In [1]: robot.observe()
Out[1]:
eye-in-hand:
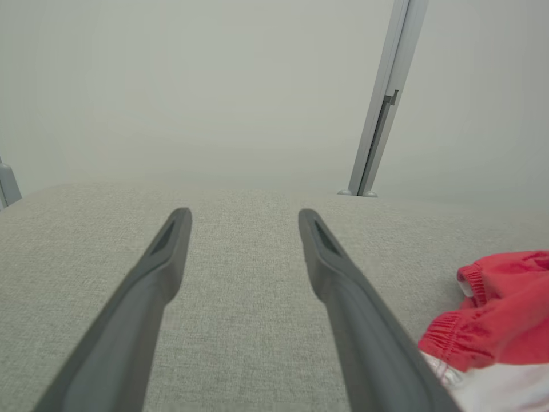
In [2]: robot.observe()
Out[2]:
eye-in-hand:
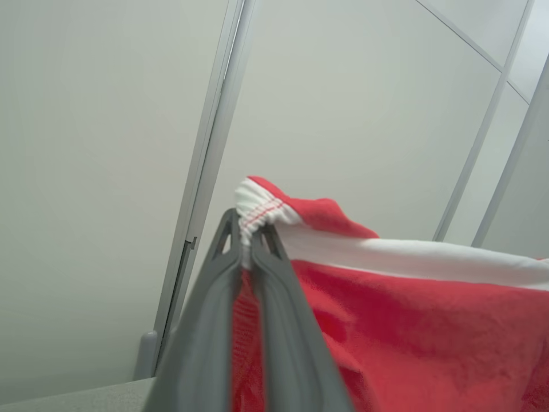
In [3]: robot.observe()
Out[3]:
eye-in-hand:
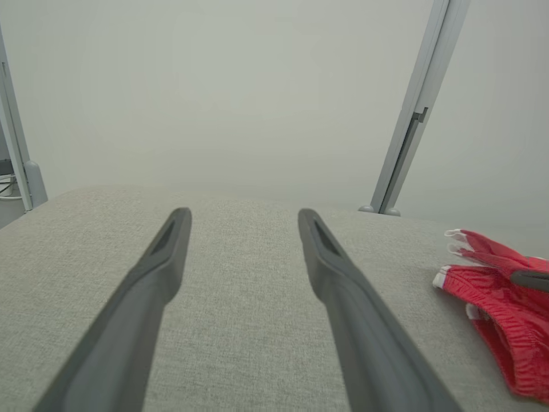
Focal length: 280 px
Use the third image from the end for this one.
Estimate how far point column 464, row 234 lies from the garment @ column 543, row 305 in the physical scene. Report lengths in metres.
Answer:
0.223
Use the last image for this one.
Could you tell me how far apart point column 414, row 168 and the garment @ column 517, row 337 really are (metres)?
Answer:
0.586
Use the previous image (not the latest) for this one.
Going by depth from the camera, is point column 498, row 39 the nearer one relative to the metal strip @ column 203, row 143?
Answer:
no
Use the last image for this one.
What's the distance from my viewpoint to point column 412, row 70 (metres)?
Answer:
0.621
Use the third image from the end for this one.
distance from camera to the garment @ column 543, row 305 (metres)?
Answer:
0.178
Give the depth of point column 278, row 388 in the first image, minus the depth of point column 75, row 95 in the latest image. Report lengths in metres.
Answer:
-0.493
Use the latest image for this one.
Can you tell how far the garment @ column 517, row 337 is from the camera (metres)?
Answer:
0.210
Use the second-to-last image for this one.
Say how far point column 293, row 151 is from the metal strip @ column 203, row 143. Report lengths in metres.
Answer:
0.238
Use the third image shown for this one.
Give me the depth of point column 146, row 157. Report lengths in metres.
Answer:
0.757
